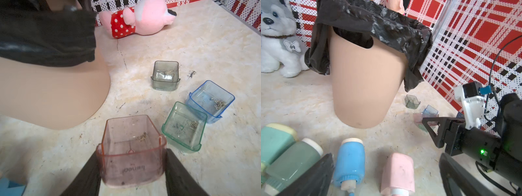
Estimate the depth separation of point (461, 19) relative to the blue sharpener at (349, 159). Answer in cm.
42.0

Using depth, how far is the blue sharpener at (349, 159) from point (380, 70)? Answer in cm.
17.1

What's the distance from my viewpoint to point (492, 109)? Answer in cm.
56.2

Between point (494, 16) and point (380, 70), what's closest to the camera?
point (380, 70)

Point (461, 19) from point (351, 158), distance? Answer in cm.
81.1

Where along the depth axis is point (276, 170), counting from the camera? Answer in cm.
16.3

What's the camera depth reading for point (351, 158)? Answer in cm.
20.9

